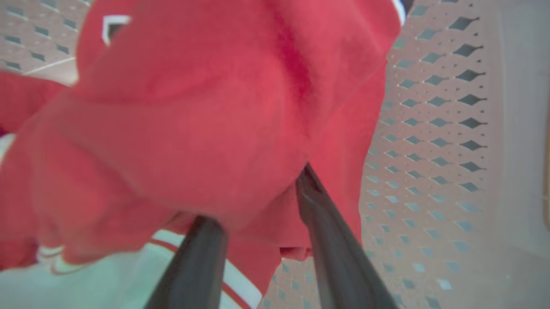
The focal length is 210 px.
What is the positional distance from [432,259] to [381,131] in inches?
3.57

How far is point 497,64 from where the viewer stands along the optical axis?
3.52 inches

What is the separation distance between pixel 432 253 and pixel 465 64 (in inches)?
4.53

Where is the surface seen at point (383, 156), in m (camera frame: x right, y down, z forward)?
(0.081, 0.006, 0.156)

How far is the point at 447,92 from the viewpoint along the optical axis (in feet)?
0.36

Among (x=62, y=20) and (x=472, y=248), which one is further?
(x=472, y=248)

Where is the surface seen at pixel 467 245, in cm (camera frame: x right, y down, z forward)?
(11.3, 5.7, 11.8)

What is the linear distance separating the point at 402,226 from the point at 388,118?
0.08 metres

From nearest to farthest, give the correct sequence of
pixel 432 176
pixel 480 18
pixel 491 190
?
pixel 480 18, pixel 491 190, pixel 432 176

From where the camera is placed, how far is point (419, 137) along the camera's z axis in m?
0.13

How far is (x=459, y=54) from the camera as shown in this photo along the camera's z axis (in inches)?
3.91

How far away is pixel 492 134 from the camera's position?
0.10 metres

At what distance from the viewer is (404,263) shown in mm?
144

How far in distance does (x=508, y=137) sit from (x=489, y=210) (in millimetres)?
41

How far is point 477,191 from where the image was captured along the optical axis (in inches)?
4.41

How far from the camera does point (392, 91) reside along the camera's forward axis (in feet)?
0.44

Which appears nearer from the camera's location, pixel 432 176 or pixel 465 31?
pixel 465 31

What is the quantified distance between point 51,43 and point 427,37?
0.20 metres

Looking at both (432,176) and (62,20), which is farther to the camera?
(432,176)

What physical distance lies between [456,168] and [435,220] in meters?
0.04

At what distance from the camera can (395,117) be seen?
14.0 centimetres

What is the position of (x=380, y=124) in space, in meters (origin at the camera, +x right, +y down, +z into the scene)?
(0.075, -0.017, 0.150)

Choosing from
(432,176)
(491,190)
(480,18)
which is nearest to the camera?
(480,18)
